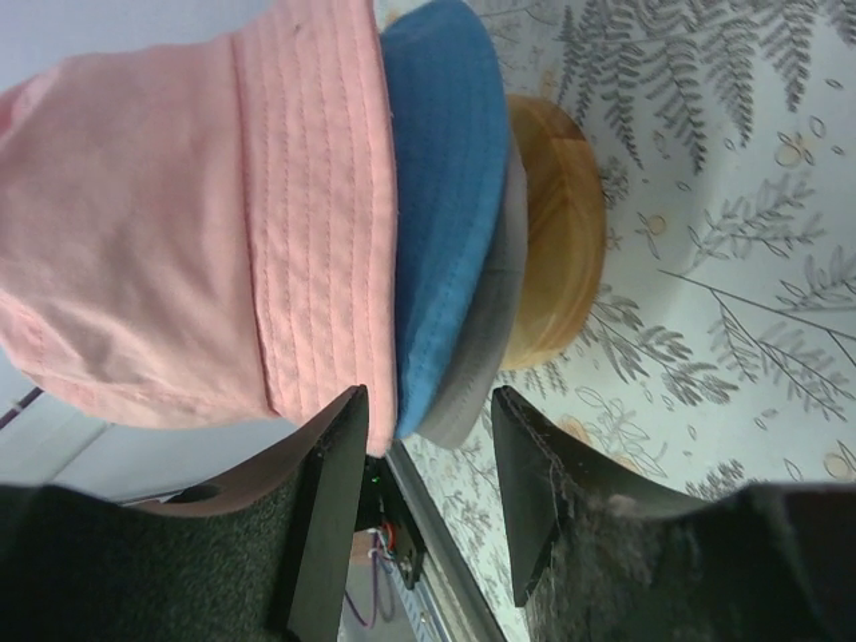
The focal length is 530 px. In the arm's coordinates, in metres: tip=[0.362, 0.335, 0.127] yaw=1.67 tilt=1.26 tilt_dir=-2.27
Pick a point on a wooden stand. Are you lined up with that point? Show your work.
Wooden stand: at (566, 194)
Going straight down, the gripper lands at: (716, 359)
Offset right in the picture: about -0.064 m
Offset up in the picture: about 0.068 m
Picture right, in the arm's axes = (cos(yaw), sin(yaw)) = (cos(1.67), sin(1.67)) = (-0.099, 0.995)
Picture up, in the arm's axes = (-sin(yaw), cos(yaw)) = (-0.995, -0.099)
Move = offset right * picture right + offset up * picture up = -0.064 * (-0.099, 0.995) + 0.068 * (-0.995, -0.099) = (-0.061, -0.070) m
New position = tip + move = (0.362, 0.335) + (-0.061, -0.070) = (0.301, 0.265) m
Length of the move = sqrt((-0.061)^2 + (-0.070)^2) = 0.093 m
Lined up (within 0.02 m)? 0.093 >= 0.02, so no
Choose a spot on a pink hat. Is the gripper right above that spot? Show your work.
Pink hat: at (197, 193)
Going straight down, the gripper lands at: (716, 359)
Offset right in the picture: about -0.084 m
Offset up in the picture: about 0.064 m
Picture right, in the arm's axes = (cos(yaw), sin(yaw)) = (cos(1.67), sin(1.67)) = (-0.099, 0.995)
Picture up, in the arm's axes = (-sin(yaw), cos(yaw)) = (-0.995, -0.099)
Move = offset right * picture right + offset up * picture up = -0.084 * (-0.099, 0.995) + 0.064 * (-0.995, -0.099) = (-0.055, -0.090) m
New position = tip + move = (0.362, 0.335) + (-0.055, -0.090) = (0.307, 0.245) m
Length of the move = sqrt((-0.055)^2 + (-0.090)^2) = 0.105 m
Lined up (within 0.02 m)? 0.105 >= 0.02, so no
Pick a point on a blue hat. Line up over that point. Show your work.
Blue hat: at (442, 63)
Going straight down, the gripper lands at: (716, 359)
Offset right in the picture: about -0.047 m
Offset up in the picture: about 0.109 m
Picture right, in the arm's axes = (cos(yaw), sin(yaw)) = (cos(1.67), sin(1.67)) = (-0.099, 0.995)
Picture up, in the arm's axes = (-sin(yaw), cos(yaw)) = (-0.995, -0.099)
Move = offset right * picture right + offset up * picture up = -0.047 * (-0.099, 0.995) + 0.109 * (-0.995, -0.099) = (-0.104, -0.058) m
New position = tip + move = (0.362, 0.335) + (-0.104, -0.058) = (0.258, 0.277) m
Length of the move = sqrt((-0.104)^2 + (-0.058)^2) = 0.119 m
Lined up to begin with (within 0.02 m)? 0.119 >= 0.02, so no
